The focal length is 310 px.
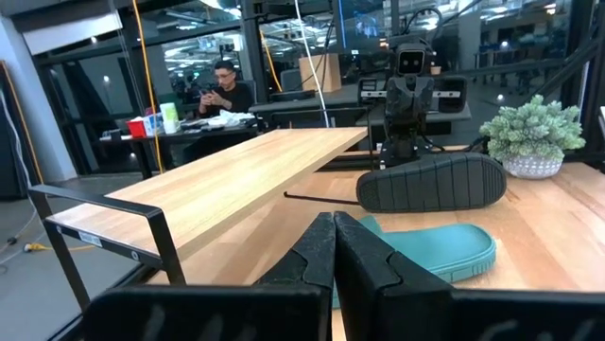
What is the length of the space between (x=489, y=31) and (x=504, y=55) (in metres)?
0.24

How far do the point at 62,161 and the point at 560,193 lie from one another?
4936 millimetres

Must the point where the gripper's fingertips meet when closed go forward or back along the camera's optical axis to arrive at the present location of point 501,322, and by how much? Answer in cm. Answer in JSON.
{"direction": "back", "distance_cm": 7.5}

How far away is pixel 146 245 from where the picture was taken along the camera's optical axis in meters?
0.22

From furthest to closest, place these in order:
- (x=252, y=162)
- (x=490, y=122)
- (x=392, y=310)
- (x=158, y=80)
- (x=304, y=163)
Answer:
1. (x=158, y=80)
2. (x=490, y=122)
3. (x=252, y=162)
4. (x=304, y=163)
5. (x=392, y=310)

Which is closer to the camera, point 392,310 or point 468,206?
point 392,310

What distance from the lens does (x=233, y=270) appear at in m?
0.44

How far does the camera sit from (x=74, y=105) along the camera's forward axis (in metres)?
3.77

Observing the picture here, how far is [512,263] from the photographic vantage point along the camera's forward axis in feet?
1.23

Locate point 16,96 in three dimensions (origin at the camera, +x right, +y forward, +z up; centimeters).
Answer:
(-336.7, 353.3, 90.3)

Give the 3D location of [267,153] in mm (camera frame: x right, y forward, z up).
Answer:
(-52, 431, 28)

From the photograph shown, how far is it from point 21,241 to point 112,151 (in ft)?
4.83

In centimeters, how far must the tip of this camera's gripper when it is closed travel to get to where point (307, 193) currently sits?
57.1

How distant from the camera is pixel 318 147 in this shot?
430 mm

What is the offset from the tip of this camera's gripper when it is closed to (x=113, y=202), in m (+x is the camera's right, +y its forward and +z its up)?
(-0.154, 0.119, -0.002)

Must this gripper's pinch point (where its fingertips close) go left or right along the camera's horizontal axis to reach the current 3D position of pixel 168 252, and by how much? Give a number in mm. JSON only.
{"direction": "left", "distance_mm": 101}

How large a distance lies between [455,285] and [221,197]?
0.916 feet

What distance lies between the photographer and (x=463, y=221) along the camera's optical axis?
1.588ft

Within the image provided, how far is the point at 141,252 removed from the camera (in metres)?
0.22

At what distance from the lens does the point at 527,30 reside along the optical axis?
96.65 inches

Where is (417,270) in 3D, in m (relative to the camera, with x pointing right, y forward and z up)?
(0.023, 0.064, -0.020)

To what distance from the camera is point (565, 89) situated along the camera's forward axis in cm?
62.0

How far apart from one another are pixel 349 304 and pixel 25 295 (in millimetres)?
2573

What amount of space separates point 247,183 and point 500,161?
54.4 cm

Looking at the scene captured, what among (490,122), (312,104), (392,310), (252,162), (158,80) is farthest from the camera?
(158,80)

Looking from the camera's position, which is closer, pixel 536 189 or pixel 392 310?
pixel 392 310

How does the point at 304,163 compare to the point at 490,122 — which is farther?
the point at 490,122
